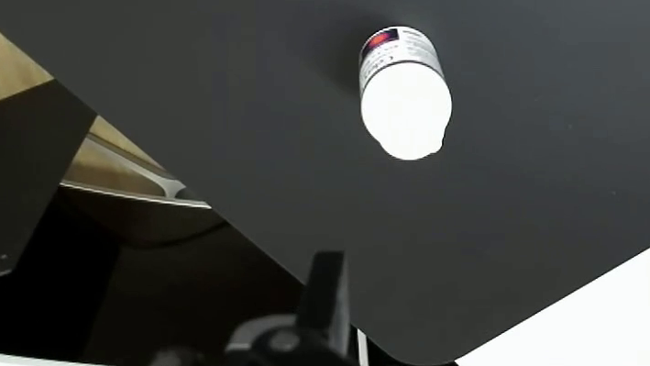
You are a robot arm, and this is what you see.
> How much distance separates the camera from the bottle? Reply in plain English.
The bottle lies at roughly 400 millimeters from the camera.
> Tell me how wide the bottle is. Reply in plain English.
The real-world width of the bottle is close to 55 millimeters.
